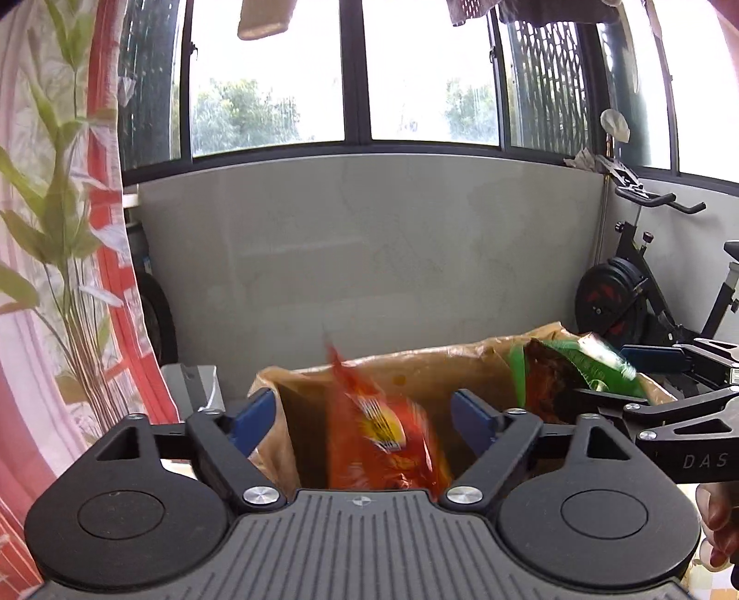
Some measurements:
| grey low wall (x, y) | (370, 249) |
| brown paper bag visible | True. |
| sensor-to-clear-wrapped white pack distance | No clear-wrapped white pack visible. |
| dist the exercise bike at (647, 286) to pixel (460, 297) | 0.88 m. |
